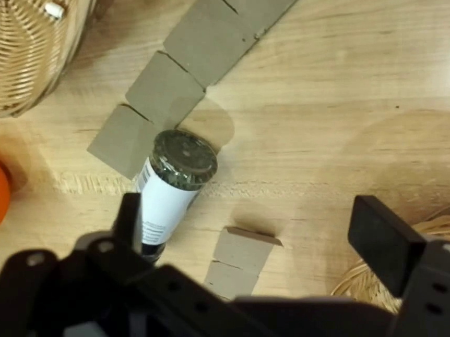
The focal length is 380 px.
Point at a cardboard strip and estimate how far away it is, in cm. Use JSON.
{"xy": [166, 92], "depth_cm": 27.3}
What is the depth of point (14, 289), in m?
0.09
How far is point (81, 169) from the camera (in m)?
0.34
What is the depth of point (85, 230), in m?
0.39
